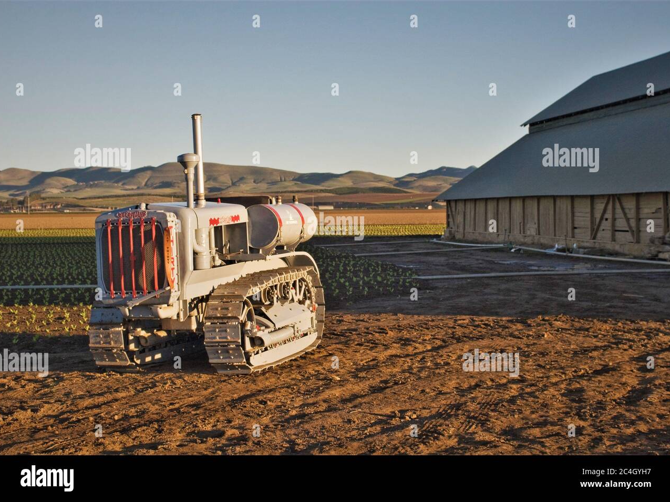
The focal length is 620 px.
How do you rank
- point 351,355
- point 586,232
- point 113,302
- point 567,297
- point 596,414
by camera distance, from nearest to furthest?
1. point 596,414
2. point 113,302
3. point 351,355
4. point 567,297
5. point 586,232

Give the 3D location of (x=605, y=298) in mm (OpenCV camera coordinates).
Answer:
(6882, 1212, 15710)

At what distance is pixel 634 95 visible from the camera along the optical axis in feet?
107

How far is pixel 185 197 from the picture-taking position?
8.99m

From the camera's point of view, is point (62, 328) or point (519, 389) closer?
point (519, 389)

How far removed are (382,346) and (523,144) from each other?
33.7 m

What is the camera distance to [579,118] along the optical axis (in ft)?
120

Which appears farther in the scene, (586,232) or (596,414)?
(586,232)

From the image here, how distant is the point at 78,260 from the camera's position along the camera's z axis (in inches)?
1190

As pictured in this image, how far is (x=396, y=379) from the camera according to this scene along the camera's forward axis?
8749 mm

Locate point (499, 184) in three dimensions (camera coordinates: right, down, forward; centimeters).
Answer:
(982, -397, 3683)

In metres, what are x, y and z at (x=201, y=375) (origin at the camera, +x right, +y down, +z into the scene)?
(-1.98, 1.85, 9.17)

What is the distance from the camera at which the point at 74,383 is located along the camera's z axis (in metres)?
8.96

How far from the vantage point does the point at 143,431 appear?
6.78m

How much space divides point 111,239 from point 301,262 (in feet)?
12.3

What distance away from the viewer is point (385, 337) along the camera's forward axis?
11.6 meters

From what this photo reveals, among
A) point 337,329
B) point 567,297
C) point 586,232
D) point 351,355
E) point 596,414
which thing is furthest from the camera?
point 586,232

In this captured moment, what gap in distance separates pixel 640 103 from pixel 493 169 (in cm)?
1006

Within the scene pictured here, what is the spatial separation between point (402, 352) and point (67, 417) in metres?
5.28

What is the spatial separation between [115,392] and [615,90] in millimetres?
34780

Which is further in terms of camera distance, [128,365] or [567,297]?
[567,297]

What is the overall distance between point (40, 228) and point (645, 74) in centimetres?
6523

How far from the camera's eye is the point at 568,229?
3031cm
